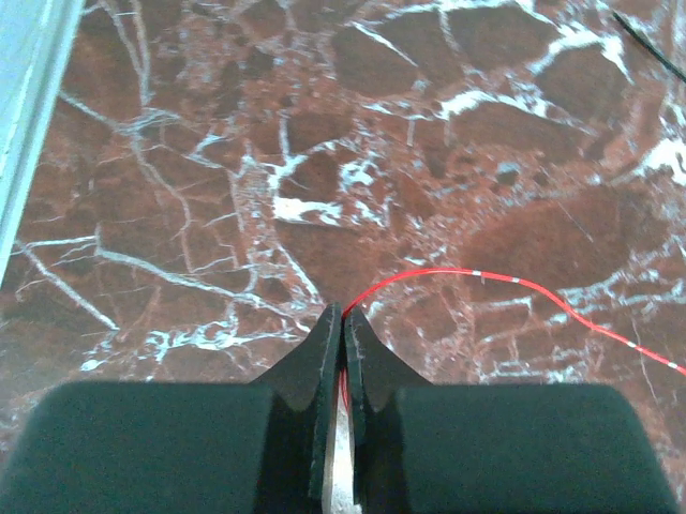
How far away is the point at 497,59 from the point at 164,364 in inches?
13.62

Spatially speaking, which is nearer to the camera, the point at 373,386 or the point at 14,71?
the point at 373,386

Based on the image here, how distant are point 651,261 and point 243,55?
0.35 meters

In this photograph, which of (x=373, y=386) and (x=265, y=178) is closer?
(x=373, y=386)

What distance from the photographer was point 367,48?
0.32 metres

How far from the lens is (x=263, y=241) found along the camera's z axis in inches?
12.38

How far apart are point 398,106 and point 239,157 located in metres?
0.13

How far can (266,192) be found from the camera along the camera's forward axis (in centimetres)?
31.6

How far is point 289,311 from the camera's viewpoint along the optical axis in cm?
31.4

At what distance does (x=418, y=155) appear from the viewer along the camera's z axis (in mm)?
321

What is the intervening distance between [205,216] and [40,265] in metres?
0.13

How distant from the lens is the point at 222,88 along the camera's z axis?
31.7 cm

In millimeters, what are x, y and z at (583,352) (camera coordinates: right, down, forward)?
(185, 73, 321)

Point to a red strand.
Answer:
(490, 275)

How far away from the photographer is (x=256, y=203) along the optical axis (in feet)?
1.03

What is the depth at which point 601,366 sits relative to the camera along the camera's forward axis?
322mm

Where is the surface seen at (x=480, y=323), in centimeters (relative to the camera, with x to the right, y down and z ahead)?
(10.4, 5.0, 31.9)

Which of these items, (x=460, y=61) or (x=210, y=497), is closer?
(x=210, y=497)
